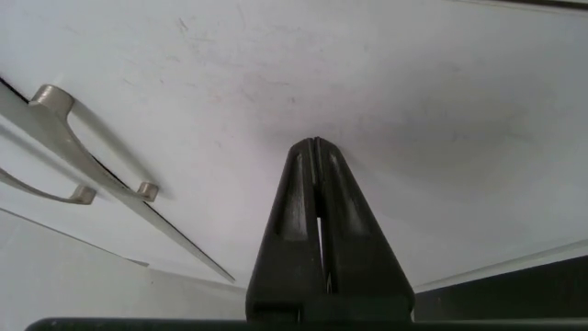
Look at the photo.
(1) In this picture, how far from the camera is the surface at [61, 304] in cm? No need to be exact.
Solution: 71 centimeters
